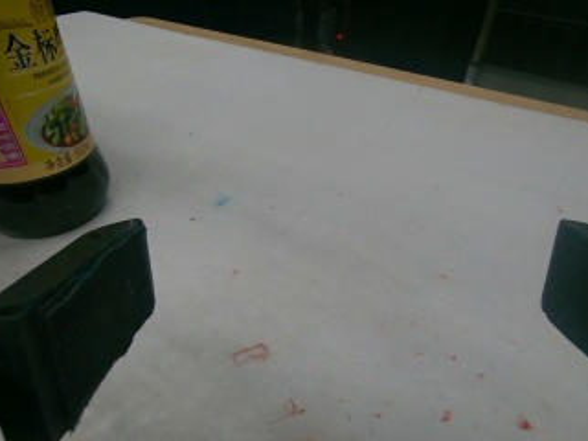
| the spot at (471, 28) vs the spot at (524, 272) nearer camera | the spot at (524, 272) |
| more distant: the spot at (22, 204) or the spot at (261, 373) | the spot at (22, 204) |
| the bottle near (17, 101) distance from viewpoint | 18.1 centimetres |
